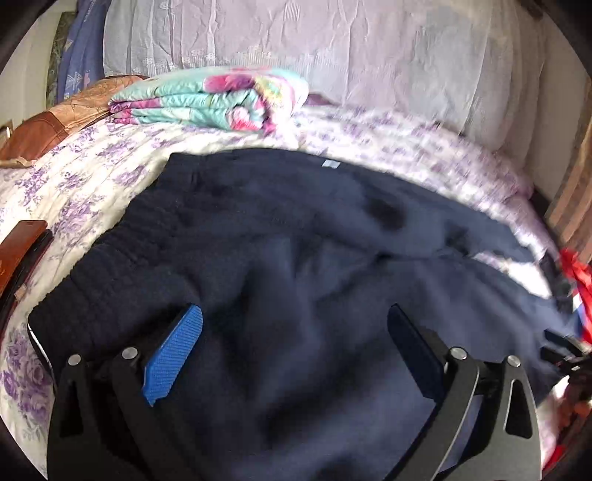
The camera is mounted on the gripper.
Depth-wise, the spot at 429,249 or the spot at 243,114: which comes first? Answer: the spot at 429,249
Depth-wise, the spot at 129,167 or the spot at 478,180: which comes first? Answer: the spot at 129,167
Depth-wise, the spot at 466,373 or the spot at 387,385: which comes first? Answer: the spot at 466,373
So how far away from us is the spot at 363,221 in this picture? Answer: 22.1 cm
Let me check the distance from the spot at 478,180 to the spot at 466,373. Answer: 78.5 cm
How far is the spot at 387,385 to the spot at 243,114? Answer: 41.8 cm
